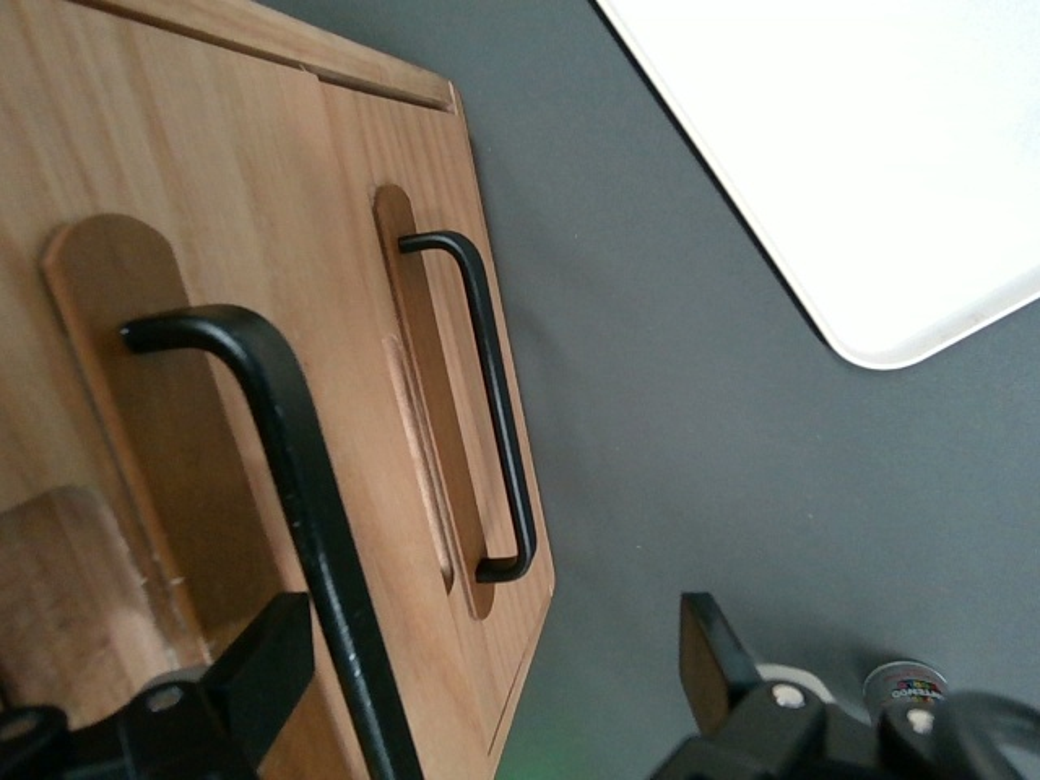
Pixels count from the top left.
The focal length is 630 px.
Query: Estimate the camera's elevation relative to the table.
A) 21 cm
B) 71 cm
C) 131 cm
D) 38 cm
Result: D) 38 cm
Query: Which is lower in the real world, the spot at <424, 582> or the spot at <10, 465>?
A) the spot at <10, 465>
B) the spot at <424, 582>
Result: B) the spot at <424, 582>
